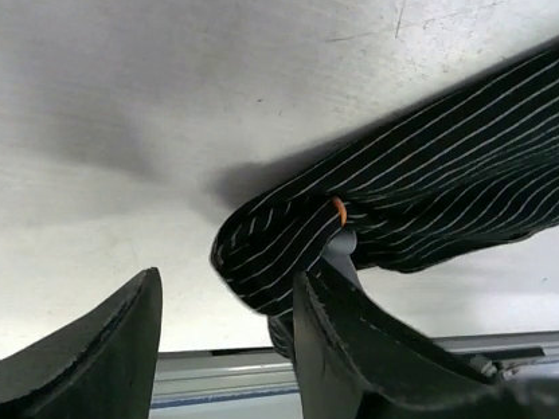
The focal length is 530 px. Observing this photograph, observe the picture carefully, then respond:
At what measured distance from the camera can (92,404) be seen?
0.271 feet

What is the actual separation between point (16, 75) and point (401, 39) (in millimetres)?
97

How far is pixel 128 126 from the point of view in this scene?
0.141 meters

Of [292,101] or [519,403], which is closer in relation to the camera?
[519,403]

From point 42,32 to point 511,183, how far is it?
172 mm

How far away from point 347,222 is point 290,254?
27 millimetres

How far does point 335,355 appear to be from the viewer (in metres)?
0.087

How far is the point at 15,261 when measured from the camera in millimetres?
178

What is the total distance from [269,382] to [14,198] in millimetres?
298

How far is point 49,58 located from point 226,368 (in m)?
0.279

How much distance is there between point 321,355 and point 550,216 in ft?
0.557

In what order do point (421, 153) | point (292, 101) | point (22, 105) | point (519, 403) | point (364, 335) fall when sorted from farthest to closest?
point (421, 153) → point (292, 101) → point (22, 105) → point (364, 335) → point (519, 403)

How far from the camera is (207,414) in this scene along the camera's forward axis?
0.436 meters

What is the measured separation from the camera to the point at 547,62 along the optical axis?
0.534ft

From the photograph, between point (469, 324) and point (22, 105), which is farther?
point (469, 324)

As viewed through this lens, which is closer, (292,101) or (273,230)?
(292,101)

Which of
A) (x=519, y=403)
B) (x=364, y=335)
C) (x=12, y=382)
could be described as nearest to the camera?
(x=519, y=403)

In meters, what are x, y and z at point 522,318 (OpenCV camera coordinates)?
(0.196, 0.089, 0.436)

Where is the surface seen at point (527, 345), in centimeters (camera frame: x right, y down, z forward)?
(24.9, 13.8, 54.3)

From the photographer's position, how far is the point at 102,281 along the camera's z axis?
8.11 inches

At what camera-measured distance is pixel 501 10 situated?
5.64 inches

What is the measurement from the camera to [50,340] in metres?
0.092

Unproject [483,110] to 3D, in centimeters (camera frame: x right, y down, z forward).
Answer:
(6.4, -3.1, 16.9)
